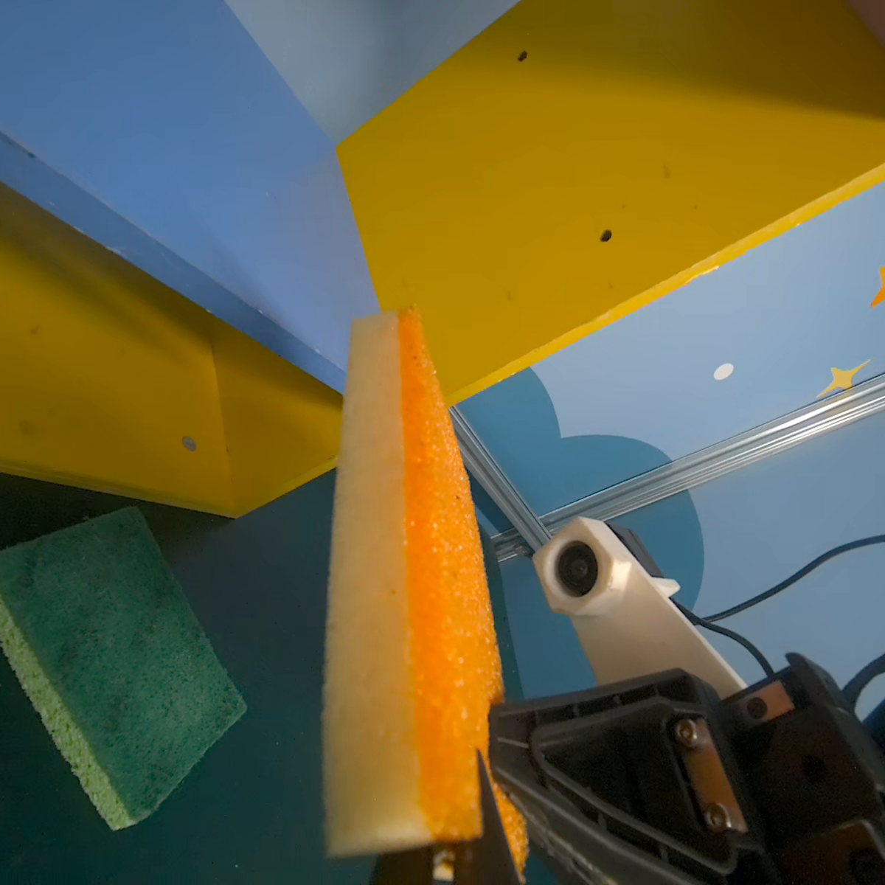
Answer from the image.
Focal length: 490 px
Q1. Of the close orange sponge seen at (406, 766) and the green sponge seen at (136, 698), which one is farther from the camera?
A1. The green sponge.

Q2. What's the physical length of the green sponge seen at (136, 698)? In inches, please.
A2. 4.5 in.

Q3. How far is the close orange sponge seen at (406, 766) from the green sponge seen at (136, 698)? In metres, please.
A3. 0.203 m.

